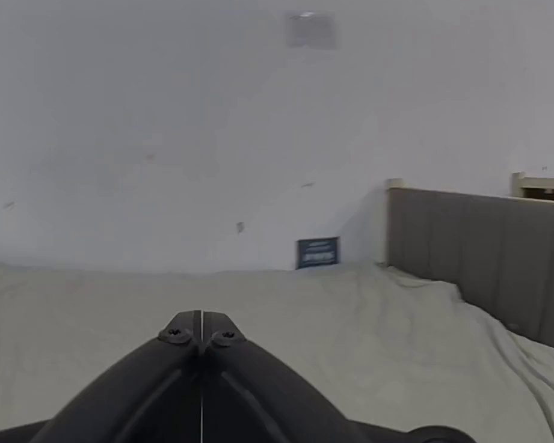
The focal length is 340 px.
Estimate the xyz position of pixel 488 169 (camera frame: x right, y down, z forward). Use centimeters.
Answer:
(107.1, -21.1, 152.8)

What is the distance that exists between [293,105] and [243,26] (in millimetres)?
371

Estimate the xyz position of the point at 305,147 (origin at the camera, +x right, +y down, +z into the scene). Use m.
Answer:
(0.114, -0.281, 1.306)

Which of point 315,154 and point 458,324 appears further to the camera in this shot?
point 315,154

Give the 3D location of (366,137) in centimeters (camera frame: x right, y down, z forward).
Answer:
(37.1, -32.6, 135.3)

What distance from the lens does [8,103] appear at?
3.377ft

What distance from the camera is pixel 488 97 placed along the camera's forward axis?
1473mm

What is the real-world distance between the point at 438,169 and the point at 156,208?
1.223m

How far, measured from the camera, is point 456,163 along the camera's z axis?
147.4 centimetres

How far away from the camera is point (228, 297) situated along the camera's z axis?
1.029m

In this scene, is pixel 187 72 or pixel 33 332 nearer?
pixel 33 332

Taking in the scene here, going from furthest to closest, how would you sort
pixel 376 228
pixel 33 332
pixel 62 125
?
pixel 376 228
pixel 62 125
pixel 33 332

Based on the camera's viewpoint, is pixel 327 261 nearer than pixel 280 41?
No

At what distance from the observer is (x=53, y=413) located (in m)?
0.420

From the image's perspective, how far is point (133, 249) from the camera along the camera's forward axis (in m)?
1.232

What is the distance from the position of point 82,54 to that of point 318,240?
1197 mm

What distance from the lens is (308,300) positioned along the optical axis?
3.263ft

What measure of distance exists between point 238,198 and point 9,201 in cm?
95.3

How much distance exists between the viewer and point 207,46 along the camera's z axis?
1.167 m

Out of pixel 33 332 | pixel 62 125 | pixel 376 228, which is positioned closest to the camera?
pixel 33 332

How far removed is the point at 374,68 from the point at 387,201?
549 millimetres

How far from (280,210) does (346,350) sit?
70.8 cm

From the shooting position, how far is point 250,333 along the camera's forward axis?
785 mm
